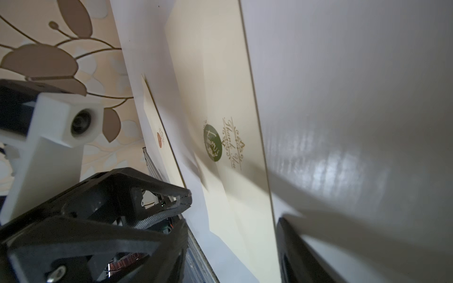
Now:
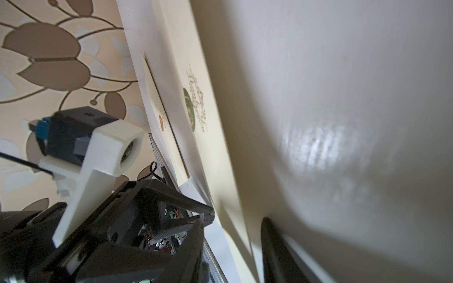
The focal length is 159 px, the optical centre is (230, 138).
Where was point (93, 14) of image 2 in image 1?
[92, 36]
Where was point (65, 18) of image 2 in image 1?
[64, 40]
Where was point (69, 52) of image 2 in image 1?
[66, 71]
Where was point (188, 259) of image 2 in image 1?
on the gripper
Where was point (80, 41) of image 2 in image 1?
[78, 60]
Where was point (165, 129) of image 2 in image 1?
[163, 146]
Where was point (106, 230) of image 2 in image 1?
moved
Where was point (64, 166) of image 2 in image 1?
moved
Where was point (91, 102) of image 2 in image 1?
hidden
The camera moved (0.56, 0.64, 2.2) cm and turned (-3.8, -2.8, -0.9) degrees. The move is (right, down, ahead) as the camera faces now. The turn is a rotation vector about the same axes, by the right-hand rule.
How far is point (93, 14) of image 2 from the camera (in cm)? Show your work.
Match in image 1: (92, 36)
Lens distortion: small, but non-square pixels can throw off triangulation
Estimated depth ≈ 43.8 cm
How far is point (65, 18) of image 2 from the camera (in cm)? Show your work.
Match in image 1: (64, 40)
Lens distortion: small, but non-square pixels can throw off triangulation
Estimated depth ≈ 41.1 cm
